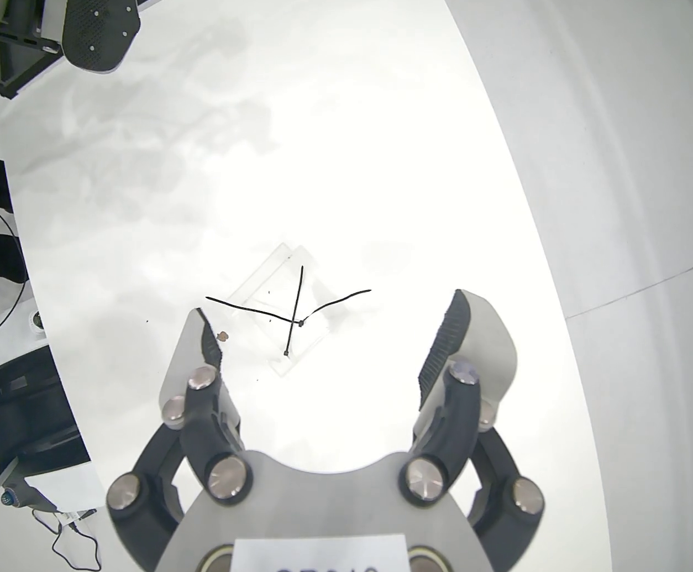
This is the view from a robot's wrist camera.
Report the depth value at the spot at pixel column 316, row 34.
Approximately 27.3 centimetres.

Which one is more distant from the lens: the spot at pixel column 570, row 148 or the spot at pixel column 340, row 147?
The spot at pixel column 570, row 148.

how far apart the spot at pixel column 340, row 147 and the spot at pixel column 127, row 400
Approximately 37.9 centimetres.

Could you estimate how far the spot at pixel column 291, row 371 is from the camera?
Approximately 29.3 centimetres.

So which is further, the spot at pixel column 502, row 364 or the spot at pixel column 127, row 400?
The spot at pixel column 127, row 400.

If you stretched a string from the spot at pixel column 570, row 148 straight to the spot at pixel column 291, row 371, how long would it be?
Approximately 95.1 centimetres.

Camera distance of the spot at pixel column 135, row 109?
Approximately 28.9 centimetres.

